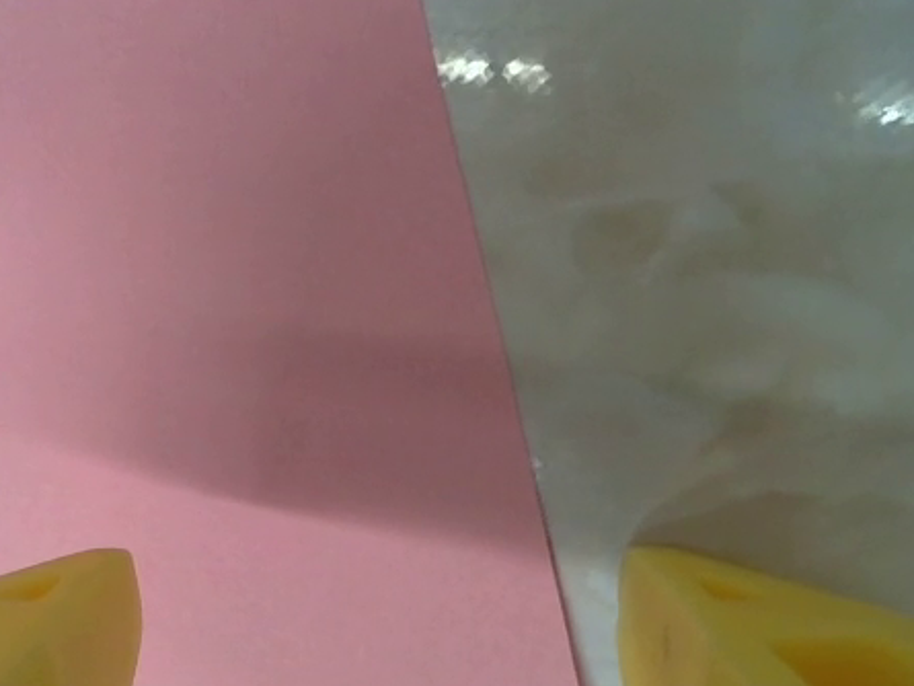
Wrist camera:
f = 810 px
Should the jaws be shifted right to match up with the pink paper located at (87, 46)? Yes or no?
no

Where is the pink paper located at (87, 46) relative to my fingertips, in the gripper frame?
left by 3.4 cm, up by 5.6 cm, forward by 2.7 cm

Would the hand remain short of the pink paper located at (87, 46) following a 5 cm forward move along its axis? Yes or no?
no

